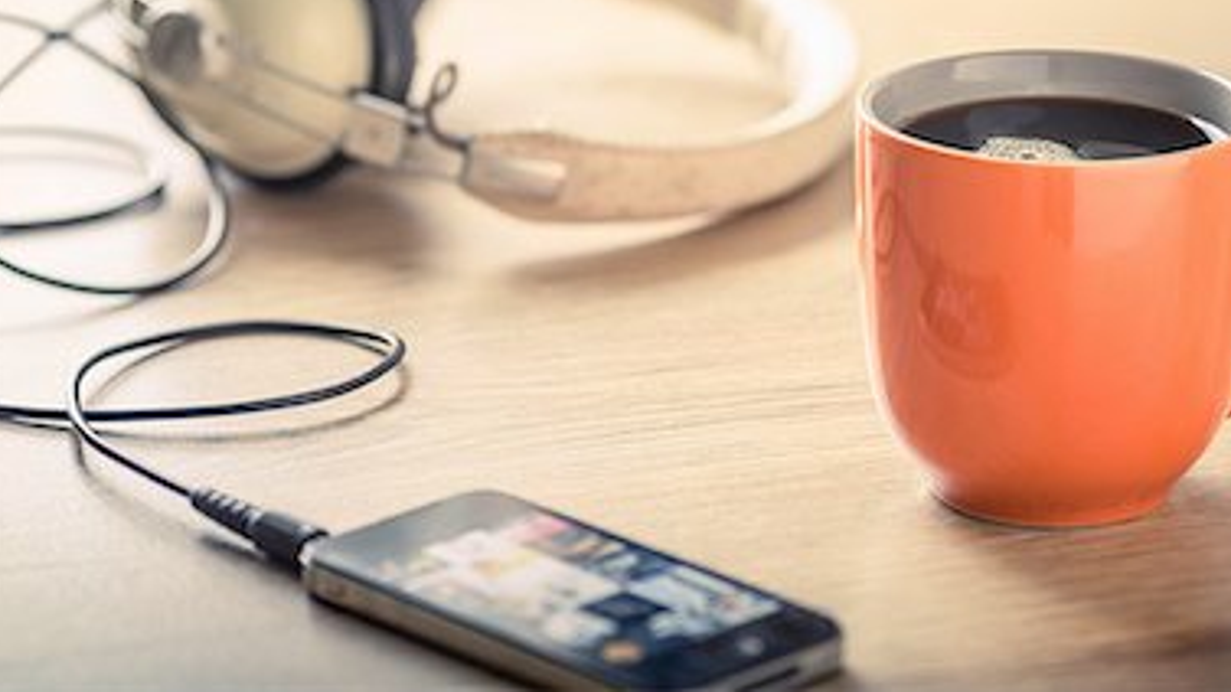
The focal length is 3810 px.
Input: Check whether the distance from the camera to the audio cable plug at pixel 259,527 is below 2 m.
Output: yes
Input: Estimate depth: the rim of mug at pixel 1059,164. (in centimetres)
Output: The camera is 76.6 cm from the rim of mug at pixel 1059,164.
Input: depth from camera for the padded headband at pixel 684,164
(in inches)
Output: Approximately 38.3 in.
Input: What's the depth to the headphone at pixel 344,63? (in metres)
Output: 0.991 m from the camera.
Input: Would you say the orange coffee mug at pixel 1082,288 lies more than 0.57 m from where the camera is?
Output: yes
